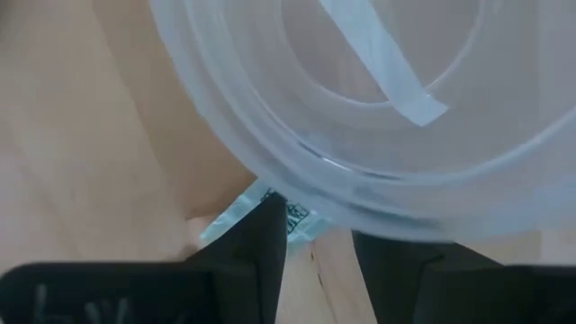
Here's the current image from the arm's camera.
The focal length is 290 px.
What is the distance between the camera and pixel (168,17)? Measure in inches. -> 3.7 in
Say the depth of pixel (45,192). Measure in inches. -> 4.3 in
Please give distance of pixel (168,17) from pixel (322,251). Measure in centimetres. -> 10.2 cm
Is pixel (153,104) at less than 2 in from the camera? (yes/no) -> no
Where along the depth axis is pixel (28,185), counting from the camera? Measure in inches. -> 4.3 in
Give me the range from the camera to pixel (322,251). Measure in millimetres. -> 120 mm
